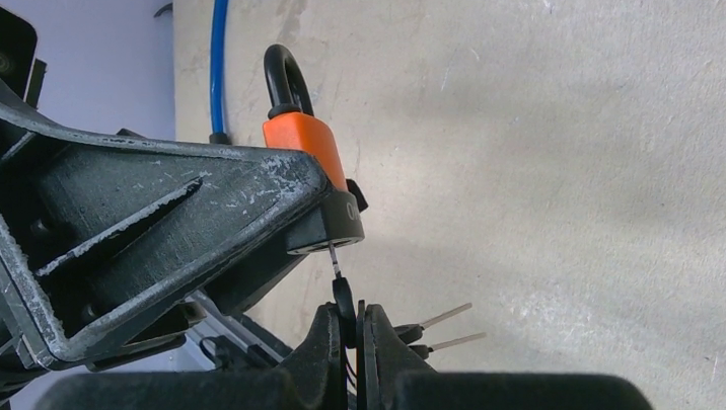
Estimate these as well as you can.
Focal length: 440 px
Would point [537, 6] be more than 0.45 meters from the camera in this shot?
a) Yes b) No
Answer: b
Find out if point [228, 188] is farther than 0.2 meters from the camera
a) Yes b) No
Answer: b
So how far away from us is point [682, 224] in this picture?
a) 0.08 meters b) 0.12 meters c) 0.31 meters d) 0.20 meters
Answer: d
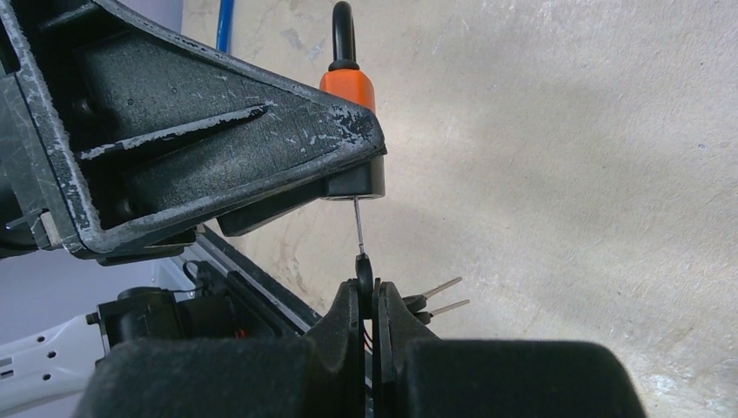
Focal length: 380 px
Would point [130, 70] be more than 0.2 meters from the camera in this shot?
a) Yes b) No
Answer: b
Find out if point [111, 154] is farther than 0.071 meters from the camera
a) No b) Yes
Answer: b
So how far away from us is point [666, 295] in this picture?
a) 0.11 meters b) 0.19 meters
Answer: b
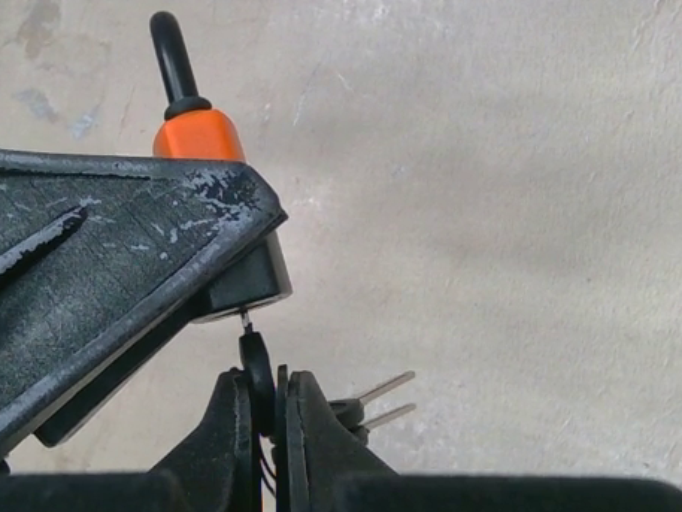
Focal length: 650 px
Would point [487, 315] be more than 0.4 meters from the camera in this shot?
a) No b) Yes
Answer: a
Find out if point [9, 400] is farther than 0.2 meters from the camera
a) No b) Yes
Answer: a
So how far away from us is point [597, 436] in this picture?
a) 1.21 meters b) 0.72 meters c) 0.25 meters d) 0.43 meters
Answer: c
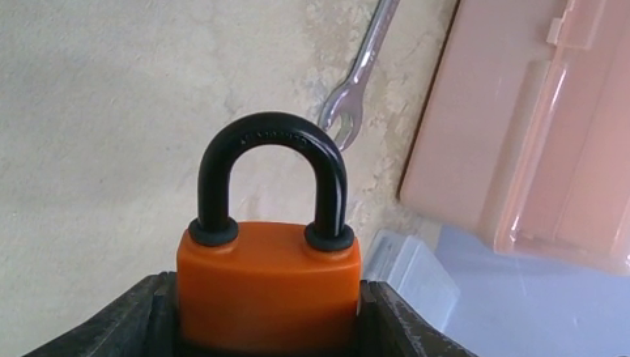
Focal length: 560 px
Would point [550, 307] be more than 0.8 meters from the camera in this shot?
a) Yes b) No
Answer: b
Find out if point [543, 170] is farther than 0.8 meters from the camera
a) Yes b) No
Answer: b
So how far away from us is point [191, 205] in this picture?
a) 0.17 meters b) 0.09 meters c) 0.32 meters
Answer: c
